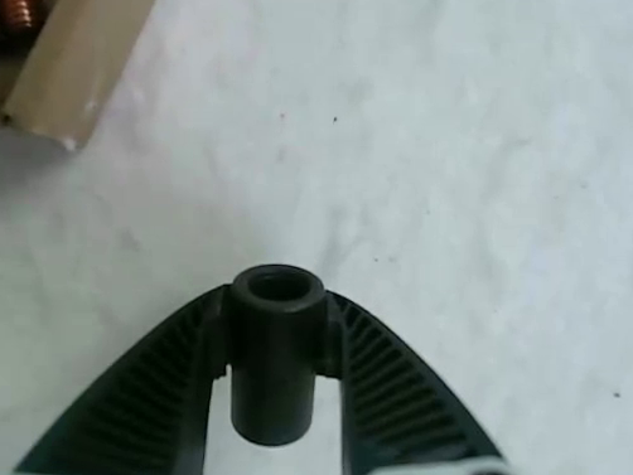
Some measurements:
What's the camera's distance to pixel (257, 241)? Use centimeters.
15.5 cm

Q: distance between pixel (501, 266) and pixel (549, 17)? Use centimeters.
7.3 cm

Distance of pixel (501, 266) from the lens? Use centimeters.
16.2 cm

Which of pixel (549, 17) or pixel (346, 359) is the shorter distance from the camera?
Pixel (346, 359)

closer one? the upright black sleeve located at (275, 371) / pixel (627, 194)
The upright black sleeve located at (275, 371)

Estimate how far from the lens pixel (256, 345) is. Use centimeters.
12.1 cm

